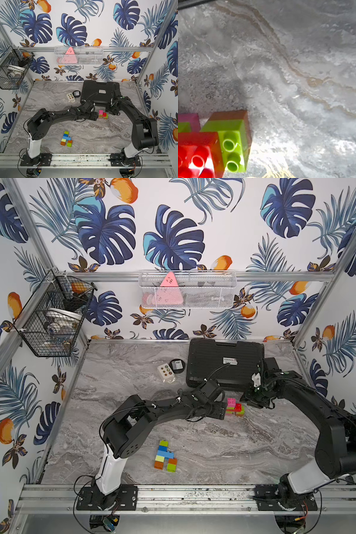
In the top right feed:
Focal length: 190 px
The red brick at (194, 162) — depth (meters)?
approximately 0.114 meters
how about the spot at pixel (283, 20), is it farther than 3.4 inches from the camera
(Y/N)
Y
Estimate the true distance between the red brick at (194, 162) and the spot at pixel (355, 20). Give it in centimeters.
approximately 13.5 centimeters
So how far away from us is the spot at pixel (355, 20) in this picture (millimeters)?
approximately 150 millimeters
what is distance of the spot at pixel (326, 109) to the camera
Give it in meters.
approximately 0.165 meters
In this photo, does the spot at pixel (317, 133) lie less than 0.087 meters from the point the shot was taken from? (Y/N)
N
